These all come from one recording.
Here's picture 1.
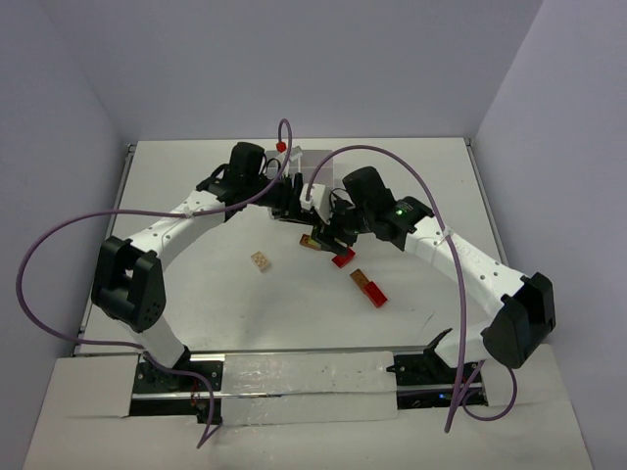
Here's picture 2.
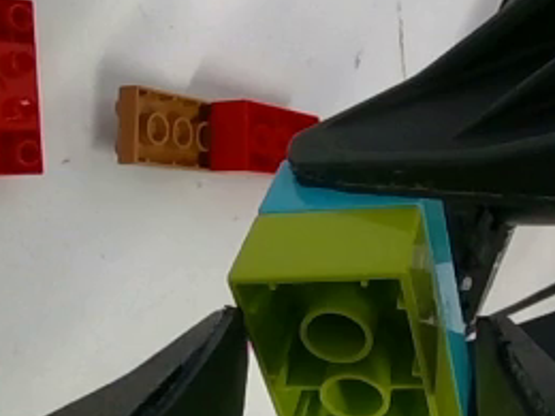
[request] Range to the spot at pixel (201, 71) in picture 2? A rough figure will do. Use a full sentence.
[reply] The depth of the spot at pixel (201, 71) in picture 2 is 40 centimetres.
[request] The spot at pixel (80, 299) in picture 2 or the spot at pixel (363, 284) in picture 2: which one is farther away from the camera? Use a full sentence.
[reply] From the camera's viewpoint, the farther of the spot at pixel (80, 299) in picture 2 and the spot at pixel (363, 284) in picture 2 is the spot at pixel (80, 299) in picture 2.
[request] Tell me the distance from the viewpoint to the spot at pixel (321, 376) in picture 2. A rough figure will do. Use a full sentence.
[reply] The camera sees the spot at pixel (321, 376) in picture 2 at a depth of 16 centimetres.
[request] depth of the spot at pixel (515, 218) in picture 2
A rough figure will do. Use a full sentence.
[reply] The spot at pixel (515, 218) in picture 2 appears at a camera distance of 55 centimetres.
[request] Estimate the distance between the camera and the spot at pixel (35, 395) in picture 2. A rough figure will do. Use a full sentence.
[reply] Measured from the camera, the spot at pixel (35, 395) in picture 2 is 34 centimetres away.
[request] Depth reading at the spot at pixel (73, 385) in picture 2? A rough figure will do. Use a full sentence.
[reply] The spot at pixel (73, 385) in picture 2 has a depth from the camera of 35 centimetres.
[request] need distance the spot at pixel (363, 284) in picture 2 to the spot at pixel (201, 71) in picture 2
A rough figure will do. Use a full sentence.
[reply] The straight-line distance between the spot at pixel (363, 284) in picture 2 and the spot at pixel (201, 71) in picture 2 is 27 centimetres.
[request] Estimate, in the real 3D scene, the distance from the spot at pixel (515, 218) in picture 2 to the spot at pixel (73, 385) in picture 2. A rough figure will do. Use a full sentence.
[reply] The Euclidean distance from the spot at pixel (515, 218) in picture 2 to the spot at pixel (73, 385) in picture 2 measures 33 centimetres.
